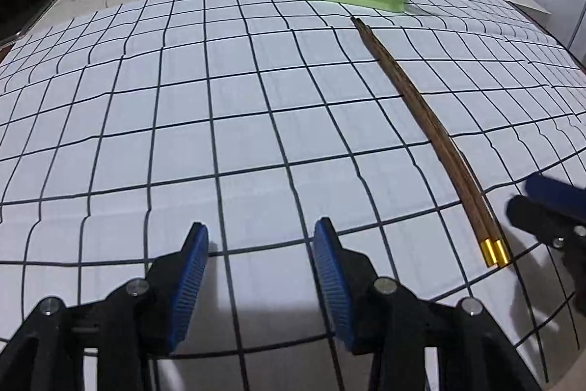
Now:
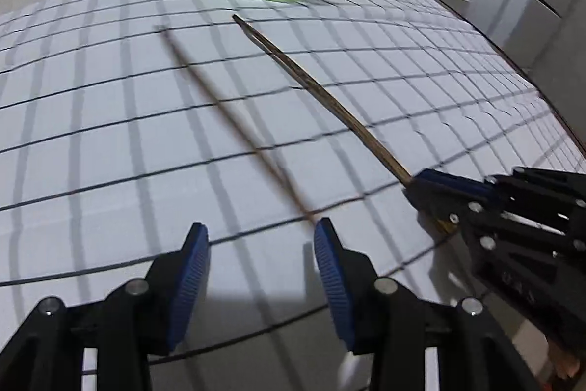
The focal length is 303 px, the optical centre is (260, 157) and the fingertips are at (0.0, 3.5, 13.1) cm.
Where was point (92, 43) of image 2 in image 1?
[208, 39]
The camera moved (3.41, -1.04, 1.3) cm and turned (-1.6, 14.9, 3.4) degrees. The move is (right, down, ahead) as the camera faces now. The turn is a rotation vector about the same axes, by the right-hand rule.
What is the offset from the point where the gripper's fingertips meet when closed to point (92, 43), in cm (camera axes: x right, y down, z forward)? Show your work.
Same point in image 1: (208, 39)
Lens distortion: too large to triangulate
Depth by eye: about 22.8 cm
Right of the camera: about -15.1 cm
Down from the camera: about -10.2 cm
Offset = (right, down, depth) - fingertips = (-15.1, -10.2, 22.8) - (0.0, 3.5, 13.1) = (-15.1, -13.7, 9.7) cm
Between the fingers? no
